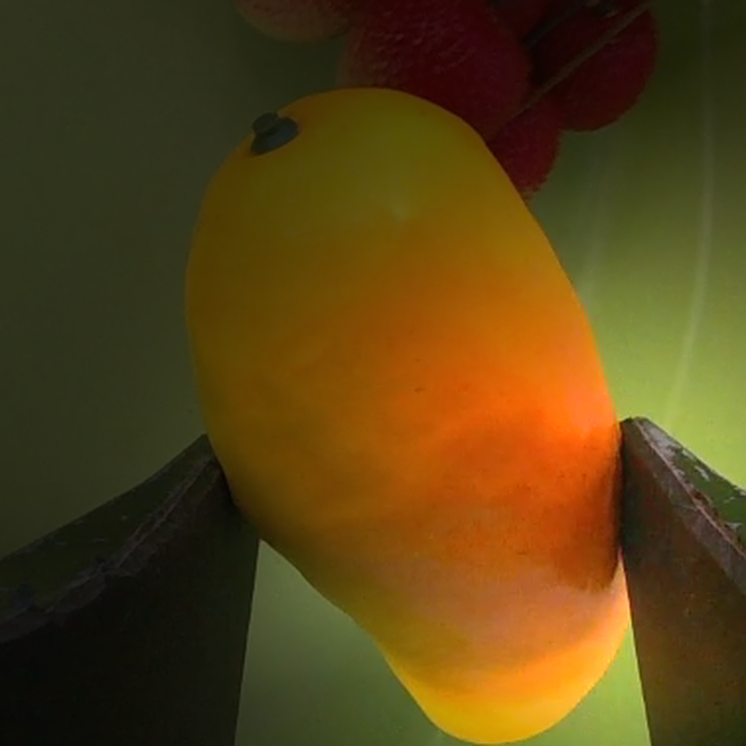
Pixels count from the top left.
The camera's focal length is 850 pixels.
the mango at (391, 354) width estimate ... 55 mm
